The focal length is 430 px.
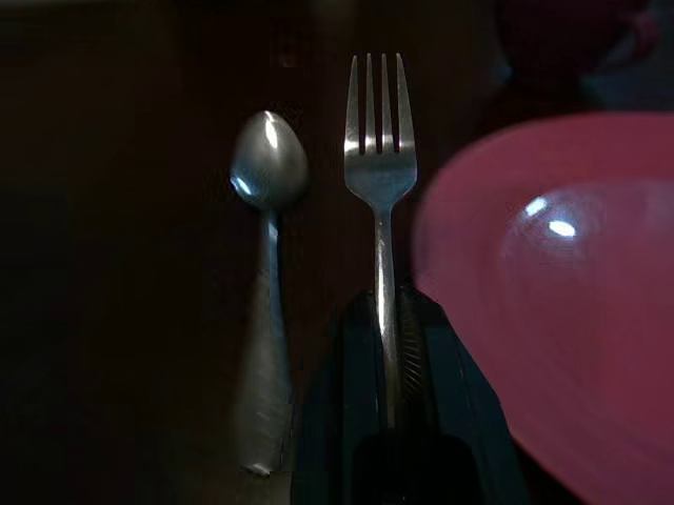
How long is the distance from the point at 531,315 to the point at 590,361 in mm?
22

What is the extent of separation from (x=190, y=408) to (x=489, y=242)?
4.88 inches

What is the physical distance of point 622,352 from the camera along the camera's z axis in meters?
0.14

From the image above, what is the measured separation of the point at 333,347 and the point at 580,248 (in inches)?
5.05

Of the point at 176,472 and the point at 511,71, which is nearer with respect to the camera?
the point at 176,472

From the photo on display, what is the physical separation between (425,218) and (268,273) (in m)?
0.07

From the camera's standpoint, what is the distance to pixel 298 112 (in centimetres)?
26.4

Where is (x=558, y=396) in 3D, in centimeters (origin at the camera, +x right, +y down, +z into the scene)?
(6.7, 4.5, 12.8)

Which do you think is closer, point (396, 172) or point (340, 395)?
point (340, 395)

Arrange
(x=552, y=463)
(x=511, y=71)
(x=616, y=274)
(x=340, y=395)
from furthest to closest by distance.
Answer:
(x=511, y=71) > (x=616, y=274) > (x=552, y=463) > (x=340, y=395)

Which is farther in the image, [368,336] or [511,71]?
[511,71]

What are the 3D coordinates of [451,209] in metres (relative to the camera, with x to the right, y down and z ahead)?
(0.047, -0.015, 0.174)

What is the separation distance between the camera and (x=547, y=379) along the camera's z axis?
0.13 m

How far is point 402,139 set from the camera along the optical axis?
13.5cm

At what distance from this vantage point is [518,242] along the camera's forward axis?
170 millimetres

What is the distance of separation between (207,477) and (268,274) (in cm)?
7.2

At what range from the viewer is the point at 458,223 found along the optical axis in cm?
17.1

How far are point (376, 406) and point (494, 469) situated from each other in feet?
0.06

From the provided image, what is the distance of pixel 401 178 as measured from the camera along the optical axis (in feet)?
0.42

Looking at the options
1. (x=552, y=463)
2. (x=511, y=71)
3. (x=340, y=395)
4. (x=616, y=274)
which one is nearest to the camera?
(x=340, y=395)

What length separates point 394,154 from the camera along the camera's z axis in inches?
5.20

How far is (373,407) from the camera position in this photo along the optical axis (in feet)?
0.23

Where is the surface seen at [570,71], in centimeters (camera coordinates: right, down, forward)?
(13.9, -10.4, 25.0)
